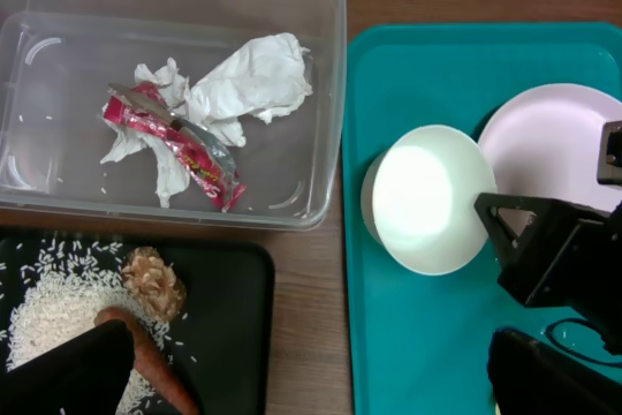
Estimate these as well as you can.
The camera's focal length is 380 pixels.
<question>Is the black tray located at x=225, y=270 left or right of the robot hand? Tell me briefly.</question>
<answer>It's left for the black tray.</answer>
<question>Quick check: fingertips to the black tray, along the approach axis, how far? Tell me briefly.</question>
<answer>Something like 21.4 cm.</answer>
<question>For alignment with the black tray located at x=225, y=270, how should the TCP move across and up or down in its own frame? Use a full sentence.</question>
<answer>It's 8.0 cm to the left and 13.1 cm down in the gripper's frame.</answer>
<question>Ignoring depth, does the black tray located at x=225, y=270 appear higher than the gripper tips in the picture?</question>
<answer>Yes.</answer>
